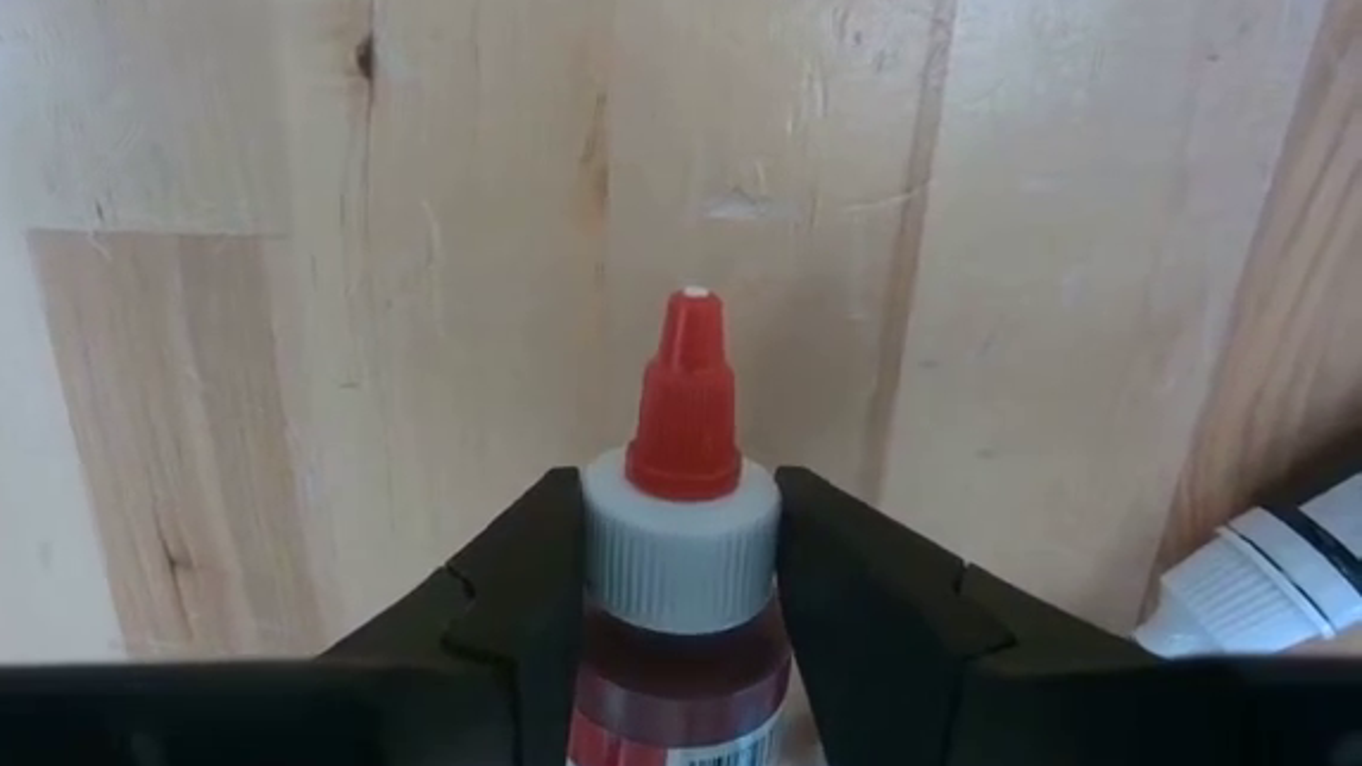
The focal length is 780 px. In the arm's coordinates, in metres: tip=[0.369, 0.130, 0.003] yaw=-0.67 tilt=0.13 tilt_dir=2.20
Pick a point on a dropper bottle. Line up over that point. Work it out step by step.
Dropper bottle: pixel (683, 653)
Going straight down, the gripper lands at: (678, 495)
Gap right in the picture ≈ 0.002 m
Gap up in the picture ≈ -0.012 m
Picture right, in the arm's axes = (cos(yaw), sin(yaw)) = (cos(-0.67), sin(-0.67)) = (0.784, -0.621)
Picture up, in the arm's axes = (-sin(yaw), cos(yaw)) = (0.621, 0.784)
Move = gap right × picture right + gap up × picture up = 0.002 × (0.784, -0.621) + (-0.012) × (0.621, 0.784) = (-0.006, -0.011) m
Target = tip + move = (0.369, 0.130) + (-0.006, -0.011) = (0.363, 0.119) m
Distance to move = √((-0.006)² + (-0.011)²) = 0.013 m
Lined up before moving (within 0.02 m)? 0.013 < 0.02, so yes
